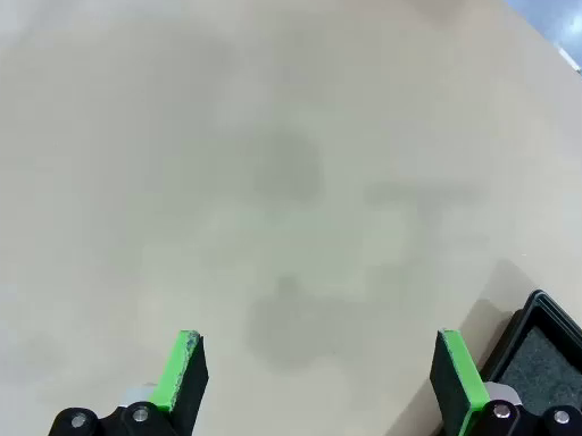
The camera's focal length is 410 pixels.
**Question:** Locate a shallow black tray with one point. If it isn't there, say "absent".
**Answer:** (547, 366)

